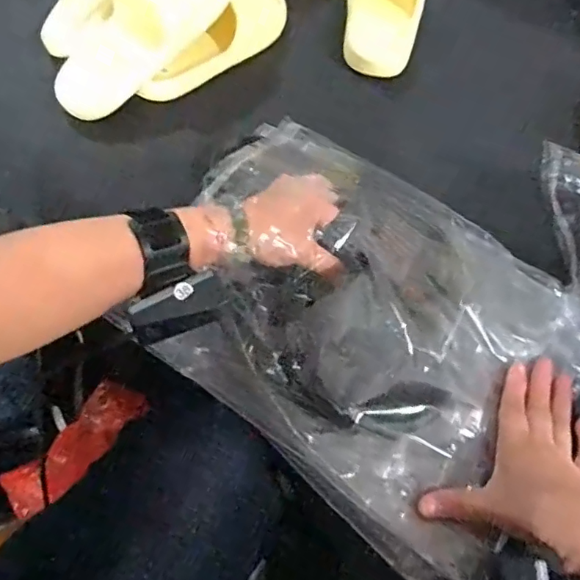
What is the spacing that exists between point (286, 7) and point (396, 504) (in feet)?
1.93

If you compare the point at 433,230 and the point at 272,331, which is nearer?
the point at 272,331

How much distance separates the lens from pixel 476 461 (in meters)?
0.44

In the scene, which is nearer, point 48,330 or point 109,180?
point 48,330

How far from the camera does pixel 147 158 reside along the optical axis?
589mm

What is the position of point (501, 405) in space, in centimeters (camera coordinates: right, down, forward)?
(18.0, 9.8, 45.0)

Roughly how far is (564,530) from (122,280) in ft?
1.16

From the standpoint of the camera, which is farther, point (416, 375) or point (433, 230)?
point (433, 230)

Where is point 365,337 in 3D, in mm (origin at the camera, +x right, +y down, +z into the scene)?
(60, 38, 415)

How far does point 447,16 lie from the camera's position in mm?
722

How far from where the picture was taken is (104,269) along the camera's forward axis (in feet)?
1.21

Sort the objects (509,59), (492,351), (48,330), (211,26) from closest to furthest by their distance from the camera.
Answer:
(48,330), (492,351), (211,26), (509,59)

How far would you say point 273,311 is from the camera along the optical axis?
1.386 feet

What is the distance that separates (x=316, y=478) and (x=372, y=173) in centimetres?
29.3

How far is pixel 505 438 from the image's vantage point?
0.42 m

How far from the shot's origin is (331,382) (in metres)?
0.41

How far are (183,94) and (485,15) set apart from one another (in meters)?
0.45

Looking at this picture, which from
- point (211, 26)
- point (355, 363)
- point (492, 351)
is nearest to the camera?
point (355, 363)

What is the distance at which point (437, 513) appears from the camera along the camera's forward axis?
406mm

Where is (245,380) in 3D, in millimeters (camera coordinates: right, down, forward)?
(-37, 75, 428)

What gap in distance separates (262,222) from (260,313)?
7.4 cm

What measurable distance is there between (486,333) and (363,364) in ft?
0.45

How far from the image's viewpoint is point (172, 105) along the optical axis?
23.10 inches
